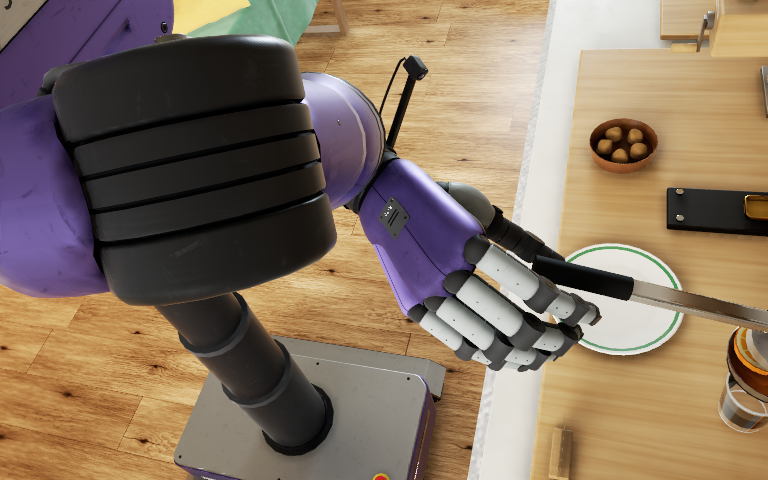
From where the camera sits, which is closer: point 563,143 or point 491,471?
point 491,471

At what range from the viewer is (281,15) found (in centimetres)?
231.2

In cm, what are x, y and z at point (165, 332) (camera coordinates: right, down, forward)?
(-82.7, 35.0, 231.2)

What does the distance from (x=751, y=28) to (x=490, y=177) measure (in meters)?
1.392

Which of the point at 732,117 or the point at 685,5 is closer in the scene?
the point at 732,117

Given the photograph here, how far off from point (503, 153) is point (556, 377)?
164.1 centimetres

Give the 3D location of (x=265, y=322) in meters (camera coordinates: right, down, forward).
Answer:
(-0.435, 0.303, 2.243)

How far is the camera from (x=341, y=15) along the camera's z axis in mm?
3112

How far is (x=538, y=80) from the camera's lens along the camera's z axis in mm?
1418

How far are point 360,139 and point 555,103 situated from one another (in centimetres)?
103.0

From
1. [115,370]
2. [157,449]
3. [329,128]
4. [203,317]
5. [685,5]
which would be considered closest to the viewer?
[329,128]

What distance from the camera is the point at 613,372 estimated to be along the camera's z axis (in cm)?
94.7

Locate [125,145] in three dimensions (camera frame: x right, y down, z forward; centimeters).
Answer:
(-10.7, -3.9, 25.4)

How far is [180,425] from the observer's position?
2069mm

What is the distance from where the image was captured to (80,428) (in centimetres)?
214.4

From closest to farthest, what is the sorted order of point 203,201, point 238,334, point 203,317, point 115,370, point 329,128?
point 203,201 < point 329,128 < point 203,317 < point 238,334 < point 115,370

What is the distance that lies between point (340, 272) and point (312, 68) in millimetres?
1282

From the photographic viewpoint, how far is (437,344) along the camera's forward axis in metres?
2.046

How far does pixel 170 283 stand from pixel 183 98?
0.079 meters

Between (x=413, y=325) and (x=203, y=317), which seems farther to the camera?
(x=413, y=325)

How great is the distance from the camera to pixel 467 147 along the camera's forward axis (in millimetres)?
2547

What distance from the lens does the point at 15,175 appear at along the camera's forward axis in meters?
0.280

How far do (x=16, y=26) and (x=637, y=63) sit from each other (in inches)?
46.36
